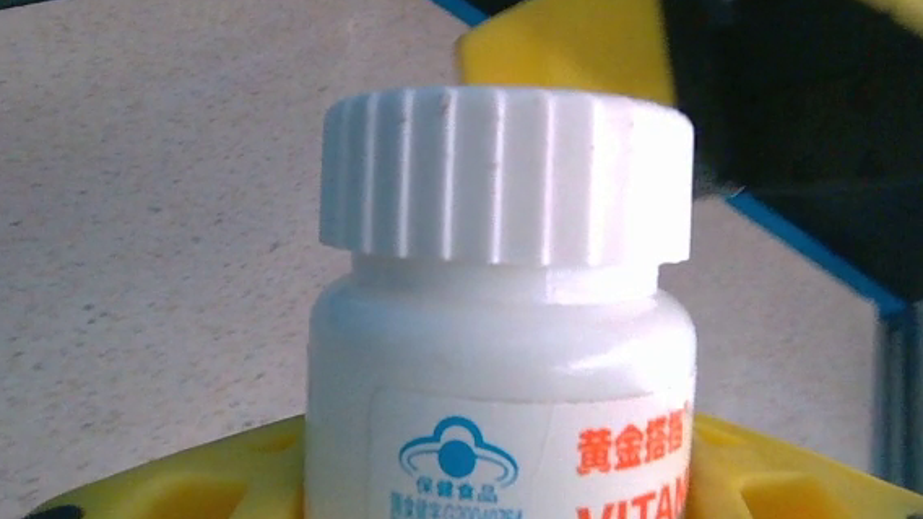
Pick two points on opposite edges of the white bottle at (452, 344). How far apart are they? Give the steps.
Physical size ~ 3.8 cm
Opposite edges: (308, 343), (695, 348)
Apparent size = sqrt((695 - 308)**2 + (348 - 343)**2) = 387 px
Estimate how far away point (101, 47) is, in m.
0.471
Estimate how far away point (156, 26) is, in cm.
51.2
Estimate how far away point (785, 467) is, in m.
0.072
